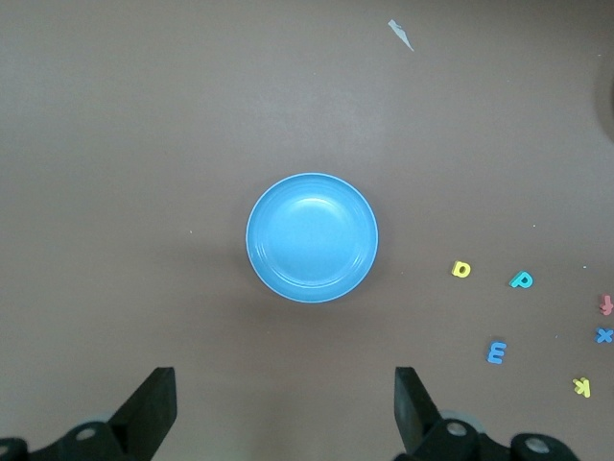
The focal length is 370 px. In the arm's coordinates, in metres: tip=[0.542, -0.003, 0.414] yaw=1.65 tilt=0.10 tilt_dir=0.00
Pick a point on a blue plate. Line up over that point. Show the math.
Blue plate: at (312, 226)
Where the gripper would land: (305, 226)
Offset right in the picture ≈ 0.011 m
Offset up in the picture ≈ -0.001 m
Picture right, in the arm's axes = (cos(yaw), sin(yaw)) = (cos(1.65), sin(1.65)) = (-0.079, 0.997)
Picture up, in the arm's axes = (-sin(yaw), cos(yaw)) = (-0.997, -0.079)
Move = offset right * picture right + offset up * picture up = 0.011 * (-0.079, 0.997) + (-0.001) * (-0.997, -0.079) = (0.000, 0.011) m
Goal = tip + move = (0.542, -0.003) + (0.000, 0.011) = (0.542, 0.008) m
Length of the move = sqrt(0.000^2 + 0.011^2) = 0.011 m
Lined up before the move (within 0.02 m)? 0.011 < 0.02, so yes
